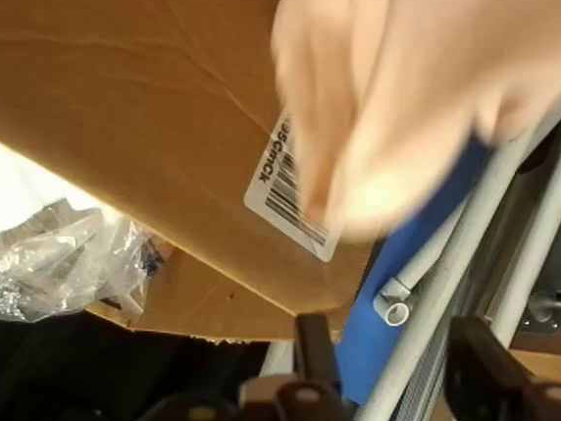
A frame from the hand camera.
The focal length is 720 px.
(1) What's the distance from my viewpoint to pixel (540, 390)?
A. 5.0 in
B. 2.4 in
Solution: A
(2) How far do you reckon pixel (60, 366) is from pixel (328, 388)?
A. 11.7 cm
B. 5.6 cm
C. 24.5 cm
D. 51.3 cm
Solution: D
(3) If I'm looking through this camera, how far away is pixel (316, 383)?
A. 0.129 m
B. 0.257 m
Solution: A
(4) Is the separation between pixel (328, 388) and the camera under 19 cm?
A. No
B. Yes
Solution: B
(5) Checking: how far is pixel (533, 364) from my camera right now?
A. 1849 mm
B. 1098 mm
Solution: B
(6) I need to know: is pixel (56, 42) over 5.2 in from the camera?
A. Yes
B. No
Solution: A
